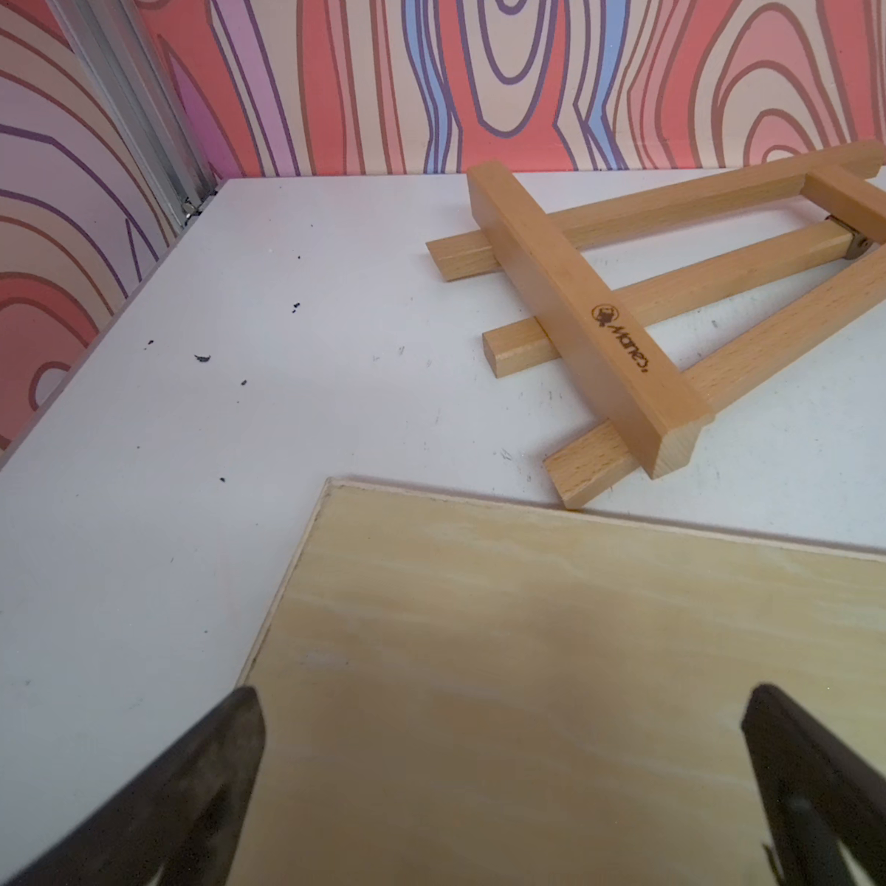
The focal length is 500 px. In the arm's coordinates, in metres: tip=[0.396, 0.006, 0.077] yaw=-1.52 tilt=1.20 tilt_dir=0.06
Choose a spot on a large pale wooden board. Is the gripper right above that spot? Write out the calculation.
Large pale wooden board: pixel (508, 666)
Going straight down, the gripper lands at: (508, 777)
Offset right in the picture ≈ 0.000 m
Offset up in the picture ≈ 0.027 m
Picture right, in the arm's axes = (cos(yaw), sin(yaw)) = (cos(-1.52), sin(-1.52)) = (0.051, -0.999)
Picture up, in the arm's axes = (-sin(yaw), cos(yaw)) = (0.999, 0.051)
Move = offset right * picture right + offset up * picture up = 0.000 * (0.051, -0.999) + 0.027 * (0.999, 0.051) = (0.027, 0.001) m
Goal = tip + move = (0.396, 0.006) + (0.027, 0.001) = (0.423, 0.007) m
Length of the move = sqrt(0.027^2 + 0.001^2) = 0.027 m
Lined up (within 0.02 m)? 0.027 >= 0.02, so no
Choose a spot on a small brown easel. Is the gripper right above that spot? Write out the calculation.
Small brown easel: pixel (586, 324)
Going straight down, the gripper lands at: (508, 777)
Offset right in the picture ≈ 0.033 m
Offset up in the picture ≈ 0.132 m
Picture right, in the arm's axes = (cos(yaw), sin(yaw)) = (cos(-1.52), sin(-1.52)) = (0.051, -0.999)
Picture up, in the arm's axes = (-sin(yaw), cos(yaw)) = (0.999, 0.051)
Move = offset right * picture right + offset up * picture up = 0.033 * (0.051, -0.999) + 0.132 * (0.999, 0.051) = (0.134, -0.026) m
Goal = tip + move = (0.396, 0.006) + (0.134, -0.026) = (0.530, -0.020) m
Length of the move = sqrt(0.134^2 + (-0.026)^2) = 0.136 m
Lined up (within 0.02 m)? 0.136 >= 0.02, so no
